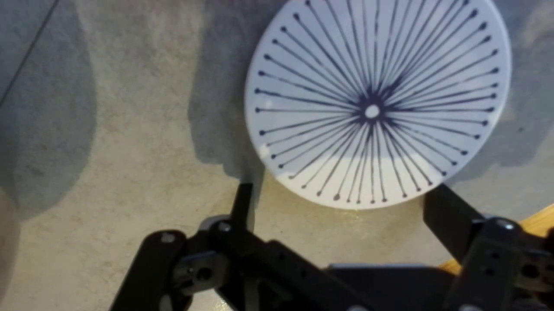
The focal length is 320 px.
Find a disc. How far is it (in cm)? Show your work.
Pixel: (375, 92)
Edge pixels: (245, 104), (504, 104)
Size in the image = 504 − 245 = 259 px
Actual size ≈ 10.4 cm
Depth = focal length × actual size ÷ size in the image = 320 × 10.4 ÷ 259 = 12.8 cm
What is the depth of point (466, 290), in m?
0.075
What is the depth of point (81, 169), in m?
0.154
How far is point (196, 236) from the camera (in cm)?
11.8
